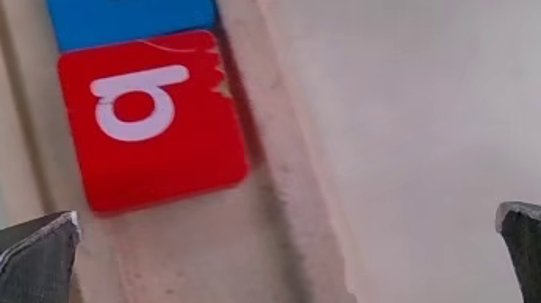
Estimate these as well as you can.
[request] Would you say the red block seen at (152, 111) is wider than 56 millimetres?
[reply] No
